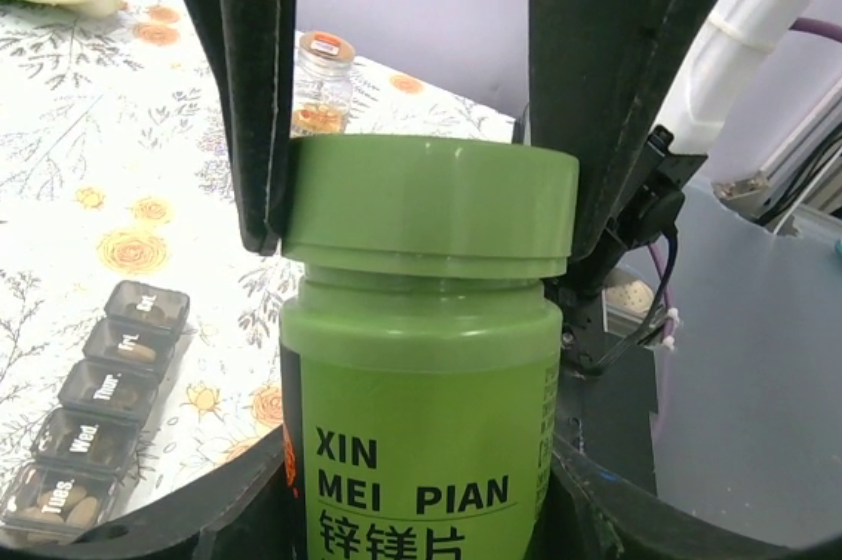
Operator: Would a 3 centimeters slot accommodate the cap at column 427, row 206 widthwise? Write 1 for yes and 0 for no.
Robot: 1
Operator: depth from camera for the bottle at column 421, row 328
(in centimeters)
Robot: It's roughly 8.0 centimeters from the lens.
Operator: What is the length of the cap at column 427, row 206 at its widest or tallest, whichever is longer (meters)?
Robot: It measures roughly 0.042 meters.
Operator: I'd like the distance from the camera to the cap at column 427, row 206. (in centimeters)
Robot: Around 7.5 centimeters.
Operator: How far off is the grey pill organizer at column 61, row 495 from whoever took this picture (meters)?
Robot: 0.245 meters or so.
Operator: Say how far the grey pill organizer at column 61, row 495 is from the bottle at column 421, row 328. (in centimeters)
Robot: It comes to 23.5 centimeters.
